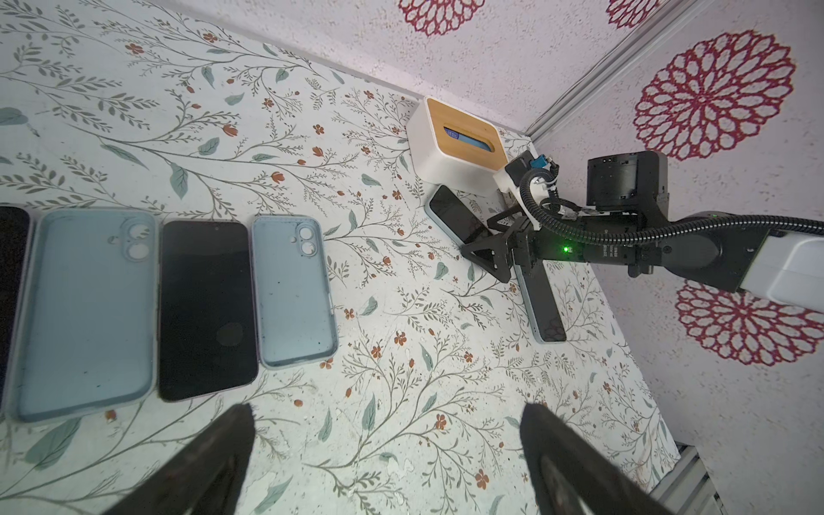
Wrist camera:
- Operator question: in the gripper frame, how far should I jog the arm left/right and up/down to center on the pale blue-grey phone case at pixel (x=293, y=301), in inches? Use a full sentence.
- The sideways and vertical offset from the gripper's axis to the pale blue-grey phone case at pixel (x=293, y=301) is 4.0 in left and 3.3 in down.
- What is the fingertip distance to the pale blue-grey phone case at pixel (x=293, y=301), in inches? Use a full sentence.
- The pale blue-grey phone case at pixel (x=293, y=301) lies roughly 8.8 in from the fingertips.
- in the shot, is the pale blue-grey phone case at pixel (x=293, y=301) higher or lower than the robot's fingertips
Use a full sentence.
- In the shot, the pale blue-grey phone case at pixel (x=293, y=301) appears higher than the robot's fingertips.
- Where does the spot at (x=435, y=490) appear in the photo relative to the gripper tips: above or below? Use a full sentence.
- The spot at (x=435, y=490) appears below the gripper tips in the photo.
